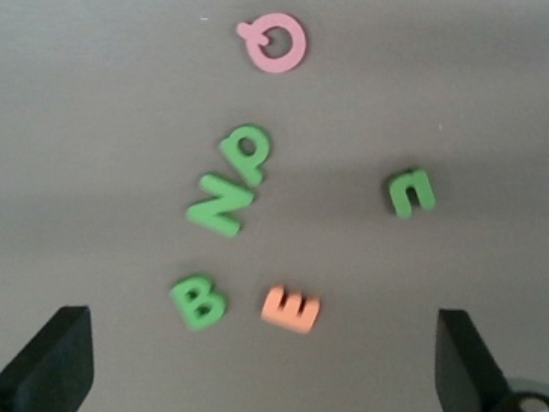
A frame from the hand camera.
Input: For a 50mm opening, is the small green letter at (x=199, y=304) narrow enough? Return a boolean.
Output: True
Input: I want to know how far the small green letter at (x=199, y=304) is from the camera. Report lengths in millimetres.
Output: 354
